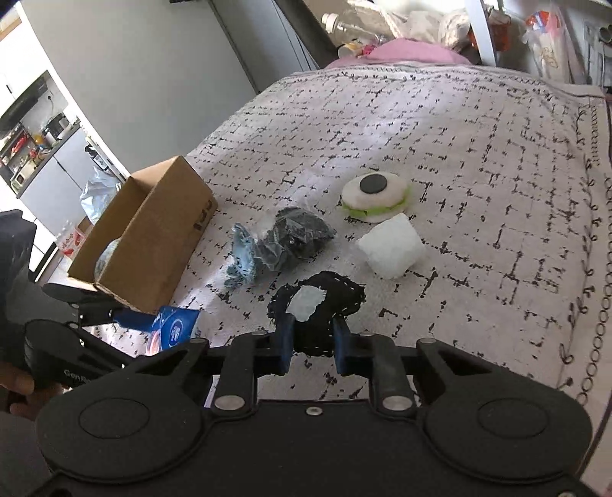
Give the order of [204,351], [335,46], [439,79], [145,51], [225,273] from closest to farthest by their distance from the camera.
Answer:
[204,351] → [225,273] → [439,79] → [335,46] → [145,51]

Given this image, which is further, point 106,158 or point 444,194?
point 106,158

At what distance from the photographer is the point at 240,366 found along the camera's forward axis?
0.07m

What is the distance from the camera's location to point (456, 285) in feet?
0.63

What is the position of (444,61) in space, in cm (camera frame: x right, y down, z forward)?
(29.1, -42.7, 48.3)

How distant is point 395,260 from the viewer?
0.20m

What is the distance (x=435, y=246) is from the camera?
0.22 meters

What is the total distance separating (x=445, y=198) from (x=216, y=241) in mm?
267

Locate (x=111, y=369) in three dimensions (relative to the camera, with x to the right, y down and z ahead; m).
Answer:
(-0.117, 0.068, 0.124)

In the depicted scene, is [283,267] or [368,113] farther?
[368,113]

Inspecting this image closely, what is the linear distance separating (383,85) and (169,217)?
16.63 inches

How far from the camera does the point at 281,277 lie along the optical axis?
261mm

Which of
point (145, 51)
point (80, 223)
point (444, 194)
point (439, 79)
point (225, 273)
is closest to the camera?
point (444, 194)

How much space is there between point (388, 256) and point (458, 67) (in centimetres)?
44.8

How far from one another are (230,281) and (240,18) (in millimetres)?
1617

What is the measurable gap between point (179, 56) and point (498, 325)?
1.73 m

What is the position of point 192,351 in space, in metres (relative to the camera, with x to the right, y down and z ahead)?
(-0.038, 0.031, 0.079)

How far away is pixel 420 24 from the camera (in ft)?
1.82

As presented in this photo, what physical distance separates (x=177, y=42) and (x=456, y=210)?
1659 mm

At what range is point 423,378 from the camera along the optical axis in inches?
2.97

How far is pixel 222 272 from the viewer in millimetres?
302

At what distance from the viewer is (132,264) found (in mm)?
269

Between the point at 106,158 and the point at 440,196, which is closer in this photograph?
the point at 440,196
